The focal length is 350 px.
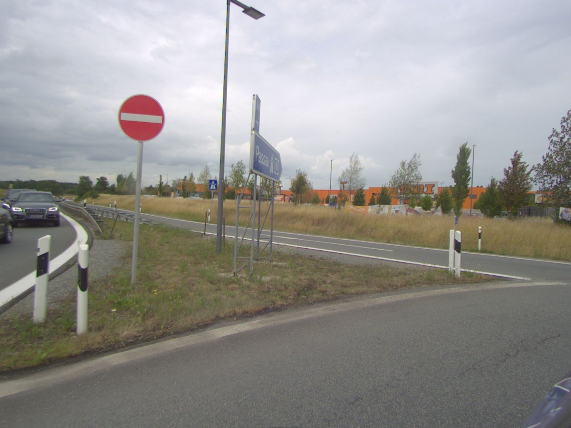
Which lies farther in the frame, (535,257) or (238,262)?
(535,257)

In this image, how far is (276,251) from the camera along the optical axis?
10.6m

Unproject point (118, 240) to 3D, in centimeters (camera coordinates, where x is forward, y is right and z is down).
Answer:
(1222, -579, 87)

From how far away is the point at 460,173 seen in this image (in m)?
30.4

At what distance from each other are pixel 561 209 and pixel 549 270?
21.2 m

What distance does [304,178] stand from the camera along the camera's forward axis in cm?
4841

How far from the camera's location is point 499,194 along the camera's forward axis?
40321 millimetres

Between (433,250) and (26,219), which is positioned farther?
(26,219)

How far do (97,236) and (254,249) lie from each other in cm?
625

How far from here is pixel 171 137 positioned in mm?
5947

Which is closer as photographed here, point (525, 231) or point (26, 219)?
point (26, 219)

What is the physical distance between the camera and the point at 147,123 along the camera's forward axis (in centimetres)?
576

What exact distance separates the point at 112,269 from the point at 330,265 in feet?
16.6

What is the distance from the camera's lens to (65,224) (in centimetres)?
1725

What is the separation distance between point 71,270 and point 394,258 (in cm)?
817

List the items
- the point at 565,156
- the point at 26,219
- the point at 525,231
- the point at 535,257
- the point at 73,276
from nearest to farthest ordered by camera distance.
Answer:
the point at 73,276 < the point at 535,257 < the point at 26,219 < the point at 525,231 < the point at 565,156

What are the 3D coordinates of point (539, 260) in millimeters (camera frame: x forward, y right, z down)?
(11535, 8175, 1449)

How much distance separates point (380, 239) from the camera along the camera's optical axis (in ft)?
57.1

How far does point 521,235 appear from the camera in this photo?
19792 millimetres

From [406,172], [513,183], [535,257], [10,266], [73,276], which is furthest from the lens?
[406,172]

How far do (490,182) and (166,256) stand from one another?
41.9 meters

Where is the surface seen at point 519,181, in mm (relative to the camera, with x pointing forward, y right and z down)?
(32259, 21163, -2884)

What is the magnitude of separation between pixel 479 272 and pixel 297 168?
159 ft
